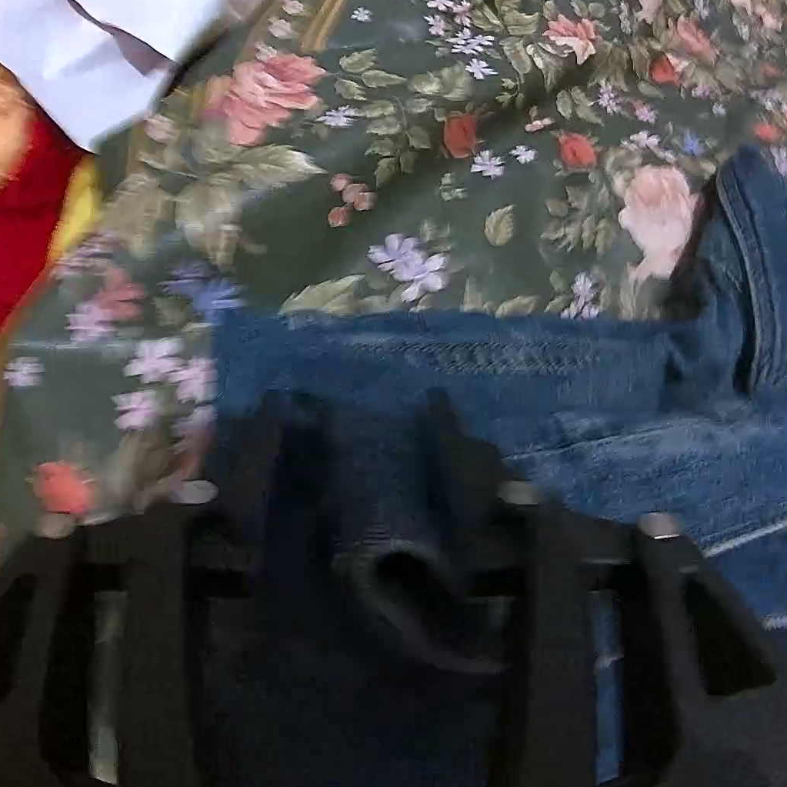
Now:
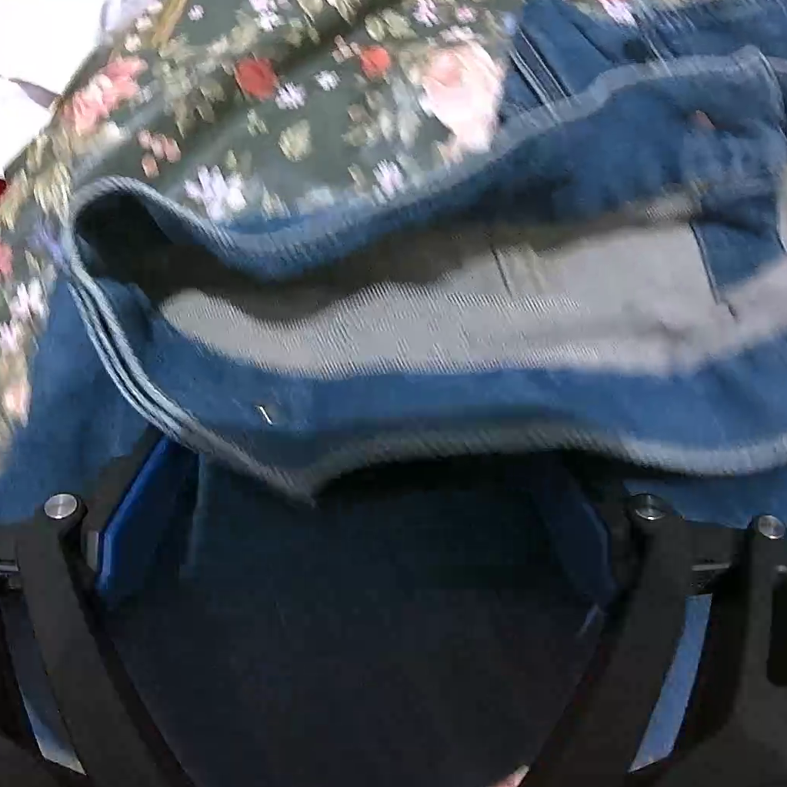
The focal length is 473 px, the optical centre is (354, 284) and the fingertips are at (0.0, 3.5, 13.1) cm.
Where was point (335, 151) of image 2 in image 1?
[538, 250]
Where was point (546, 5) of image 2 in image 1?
[766, 174]
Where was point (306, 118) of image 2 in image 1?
[510, 203]
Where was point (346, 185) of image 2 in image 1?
[550, 298]
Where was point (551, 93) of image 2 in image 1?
[753, 260]
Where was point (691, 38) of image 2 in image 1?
out of view
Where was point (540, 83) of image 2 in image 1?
[746, 245]
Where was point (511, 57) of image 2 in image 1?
[720, 204]
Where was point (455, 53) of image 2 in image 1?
[660, 174]
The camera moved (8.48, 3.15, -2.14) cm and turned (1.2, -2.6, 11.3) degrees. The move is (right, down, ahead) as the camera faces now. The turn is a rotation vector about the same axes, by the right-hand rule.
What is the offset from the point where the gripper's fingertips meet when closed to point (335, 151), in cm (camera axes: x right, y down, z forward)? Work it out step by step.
Same point in image 1: (538, 250)
Lens distortion: small
With the camera's turn undone = (538, 250) rotated by (-1.2, 2.6, -11.3) degrees = (553, 221)
Parallax in x = 553 - 335 = 218 px
Pixels from centre = 553 - 354 = 199 px
Depth = (focal length * move right - pixels from centre * move ahead) / parallax = (473 * 8.48 - 199 * (-2.14)) / 218 = (4011.04 - (-425.86)) / 218 = 4436.9 / 218 = 20.4 cm
Right of the camera ~ -0.8 cm
Down from the camera ~ -5.9 cm
Offset = (right, down, depth) - fingertips = (-0.8, -5.9, 20.4) - (0.0, 3.5, 13.1) = (-0.8, -9.4, 7.3) cm
If I closed now, would that point be between the fingertips? no
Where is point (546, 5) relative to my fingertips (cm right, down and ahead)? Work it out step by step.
Same point in image 1: (766, 174)
Lens distortion: too large to triangulate
Estimated depth ~ 15.3 cm
Right of the camera ~ 7.7 cm
Down from the camera ~ -11.1 cm
Offset = (right, down, depth) - fingertips = (7.7, -11.1, 15.3) - (0.0, 3.5, 13.1) = (7.7, -14.6, 2.2) cm
If I closed now, would that point be between the fingertips? no
